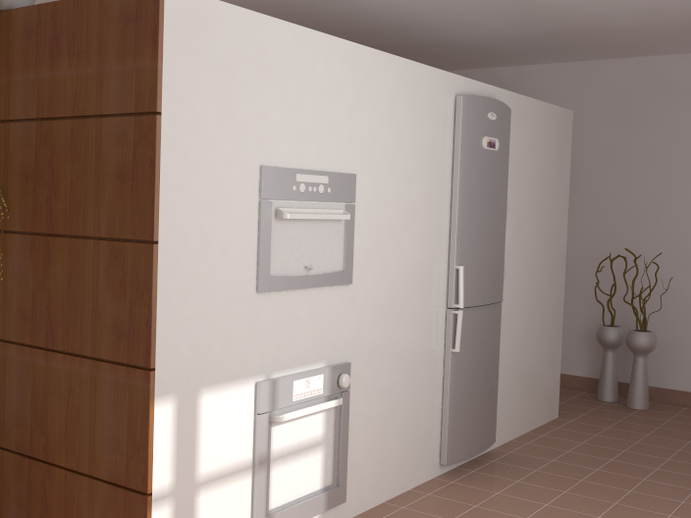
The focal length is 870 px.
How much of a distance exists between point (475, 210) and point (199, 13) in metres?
2.07

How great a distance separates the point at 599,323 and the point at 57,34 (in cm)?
493

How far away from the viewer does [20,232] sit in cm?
308

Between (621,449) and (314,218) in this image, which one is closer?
(314,218)

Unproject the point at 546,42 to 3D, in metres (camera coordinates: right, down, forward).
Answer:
(1.36, -1.48, 6.01)

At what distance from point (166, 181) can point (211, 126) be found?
0.92 feet

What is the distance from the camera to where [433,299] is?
425 centimetres

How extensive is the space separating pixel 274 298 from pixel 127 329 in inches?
24.8

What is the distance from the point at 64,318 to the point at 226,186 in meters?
0.71

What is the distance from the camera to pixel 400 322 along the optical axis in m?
4.00

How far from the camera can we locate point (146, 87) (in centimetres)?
268

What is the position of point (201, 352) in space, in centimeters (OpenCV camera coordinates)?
(-48, 31, 289)

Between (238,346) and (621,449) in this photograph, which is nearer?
(238,346)

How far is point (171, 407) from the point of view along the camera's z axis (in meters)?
2.79

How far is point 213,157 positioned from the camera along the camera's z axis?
2.88 meters

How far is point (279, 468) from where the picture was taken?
129 inches

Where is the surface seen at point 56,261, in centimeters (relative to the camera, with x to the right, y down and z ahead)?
(-99, 1, 294)

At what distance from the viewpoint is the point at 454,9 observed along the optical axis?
5.08m

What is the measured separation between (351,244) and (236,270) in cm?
72

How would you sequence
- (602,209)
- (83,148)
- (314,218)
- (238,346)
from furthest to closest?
(602,209)
(314,218)
(238,346)
(83,148)

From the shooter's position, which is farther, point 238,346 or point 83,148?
point 238,346

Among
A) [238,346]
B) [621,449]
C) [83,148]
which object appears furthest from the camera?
[621,449]

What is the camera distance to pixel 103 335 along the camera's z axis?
2.82 metres
